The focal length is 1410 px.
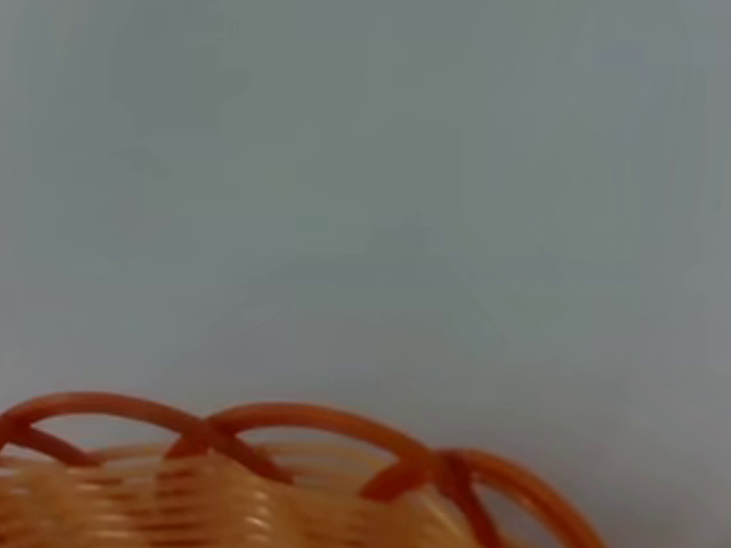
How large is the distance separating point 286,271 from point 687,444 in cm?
7.1

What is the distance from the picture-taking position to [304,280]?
23.7 centimetres

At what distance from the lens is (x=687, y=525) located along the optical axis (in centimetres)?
20.9

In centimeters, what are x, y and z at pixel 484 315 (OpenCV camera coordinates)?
(1.9, 0.7, 22.7)

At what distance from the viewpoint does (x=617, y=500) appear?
0.213 meters

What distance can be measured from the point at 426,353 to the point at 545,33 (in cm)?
5.7

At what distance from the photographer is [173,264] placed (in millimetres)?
245

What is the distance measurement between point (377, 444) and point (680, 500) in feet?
0.152

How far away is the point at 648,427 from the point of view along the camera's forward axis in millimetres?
214

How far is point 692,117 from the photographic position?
22.4cm

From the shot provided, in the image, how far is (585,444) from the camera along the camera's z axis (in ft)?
0.711

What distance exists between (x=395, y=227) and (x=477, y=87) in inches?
1.08

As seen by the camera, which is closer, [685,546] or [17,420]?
[685,546]

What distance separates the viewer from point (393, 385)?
228mm

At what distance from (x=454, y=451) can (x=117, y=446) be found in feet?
0.189

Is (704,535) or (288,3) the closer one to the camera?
(704,535)

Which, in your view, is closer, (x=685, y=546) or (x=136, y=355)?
(x=685, y=546)

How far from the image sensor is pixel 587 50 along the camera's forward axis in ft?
0.762

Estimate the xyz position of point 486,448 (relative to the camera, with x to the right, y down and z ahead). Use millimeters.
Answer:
(19, 27, 222)

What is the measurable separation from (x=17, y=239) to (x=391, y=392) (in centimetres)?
7.8

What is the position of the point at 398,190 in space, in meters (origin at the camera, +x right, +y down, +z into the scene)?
(0.006, -0.014, 0.237)
